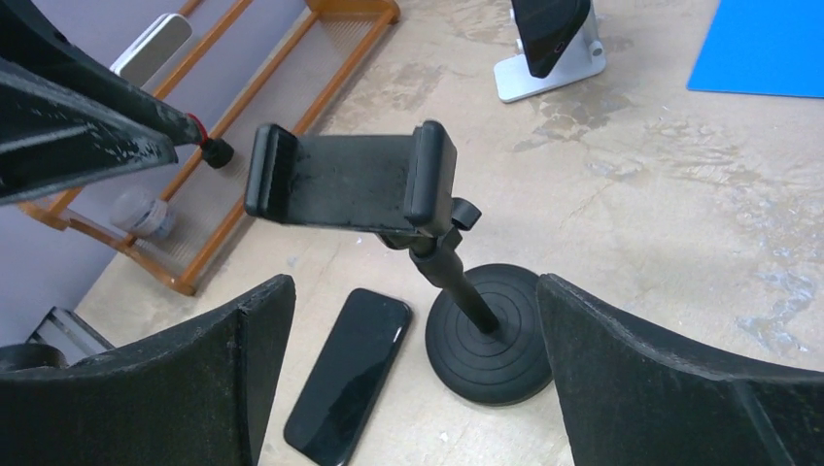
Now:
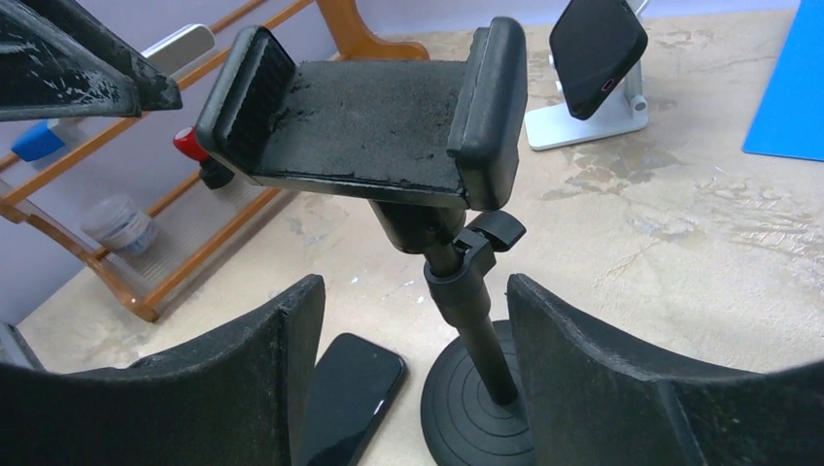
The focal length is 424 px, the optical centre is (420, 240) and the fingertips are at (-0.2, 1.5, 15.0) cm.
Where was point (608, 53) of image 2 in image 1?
[557, 16]
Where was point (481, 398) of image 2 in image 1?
[471, 330]
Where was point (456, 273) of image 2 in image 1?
[433, 253]
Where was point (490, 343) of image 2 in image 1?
[469, 291]
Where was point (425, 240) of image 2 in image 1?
[406, 240]
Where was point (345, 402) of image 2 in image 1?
[364, 343]
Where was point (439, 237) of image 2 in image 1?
[418, 242]
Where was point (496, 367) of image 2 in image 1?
[477, 307]
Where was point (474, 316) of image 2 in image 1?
[453, 277]
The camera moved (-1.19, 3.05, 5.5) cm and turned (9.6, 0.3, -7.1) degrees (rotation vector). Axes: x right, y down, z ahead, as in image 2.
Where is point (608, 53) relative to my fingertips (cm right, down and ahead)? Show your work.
Match in image 1: (557, 16)
Lens distortion: small
With the camera's turn undone = (557, 16) rotated by (-9.6, -0.3, 7.1) degrees = (566, 117)
Parallax in y = 117 - 53 = 64 px
Pixels from centre = 117 - 240 = -123 px
Depth = (focal length * move down - pixels from centre * move ahead) / parallax = (424 * 3.05 - (-123) * 5.5) / 64 = (1293.2 - (-676.5)) / 64 = 1969.7 / 64 = 30.8 cm
Right of the camera: about 13.9 cm
Down from the camera: about -13.7 cm
Offset = (right, down, depth) - fingertips = (13.9, -13.7, 30.8) - (-0.2, 1.5, 15.0) = (14.1, -15.2, 15.8) cm
Between the fingers? no
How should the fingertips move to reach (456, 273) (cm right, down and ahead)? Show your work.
Match in image 1: (433, 253)
Lens distortion: small
With the camera's turn undone = (433, 253) rotated by (-9.6, -0.3, 7.1) degrees = (425, 326)
Parallax in y = 326 - 273 = 53 px
Pixels from centre = 326 - 240 = 86 px
Depth = (focal length * move down - pixels from centre * move ahead) / parallax = (424 * 3.05 - 86 * 5.5) / 53 = (1293.2 - 473) / 53 = 820.2 / 53 = 15.5 cm
Right of the camera = (x - centre x) * depth / focal length = (456 - 420) * 15.5 / 424 = 1.3 cm
Down from the camera = (y - centre y) * depth / focal length = (273 - 240) * 15.5 / 424 = 1.2 cm
Offset = (right, down, depth) - fingertips = (1.3, 1.2, 15.5) - (-0.2, 1.5, 15.0) = (1.5, -0.3, 0.5) cm
Between the fingers? maybe
